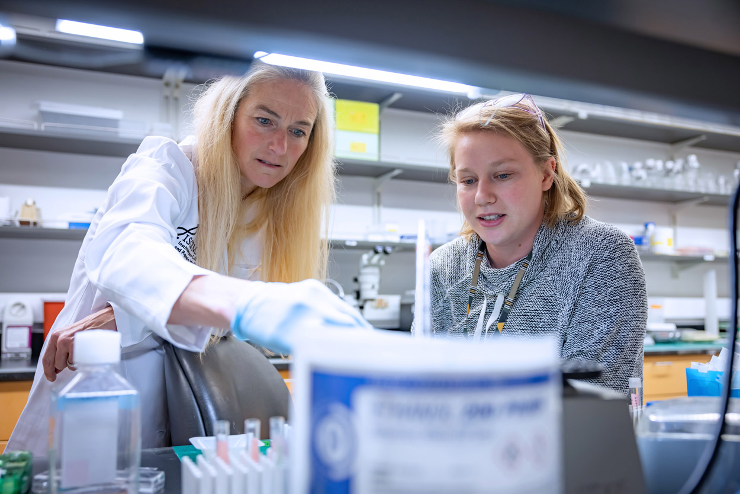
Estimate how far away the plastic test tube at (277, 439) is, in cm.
47.2
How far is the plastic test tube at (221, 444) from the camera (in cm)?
48.6
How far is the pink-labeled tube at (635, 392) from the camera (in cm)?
91.0
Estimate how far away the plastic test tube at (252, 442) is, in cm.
50.4
